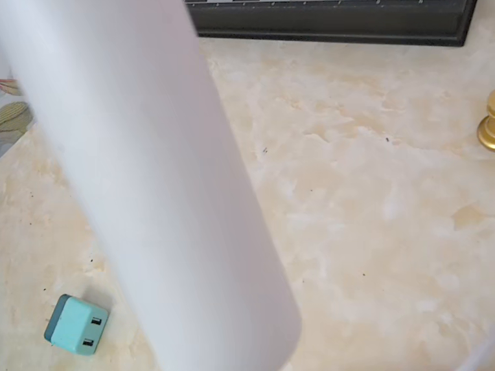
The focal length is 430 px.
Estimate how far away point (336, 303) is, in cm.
31.8
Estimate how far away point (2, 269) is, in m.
0.513
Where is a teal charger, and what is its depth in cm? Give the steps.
Pixel: (77, 322)
Opposite edges: (51, 315), (100, 335)
Size in the image = √((100 - 51)² + (335 - 315)²) = 53 px
Actual size ≈ 5.0 cm
Distance from the camera = focal length · actual size / size in the image = 430 · 5.0 / 53 = 40.6 cm
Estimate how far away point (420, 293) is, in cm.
29.6
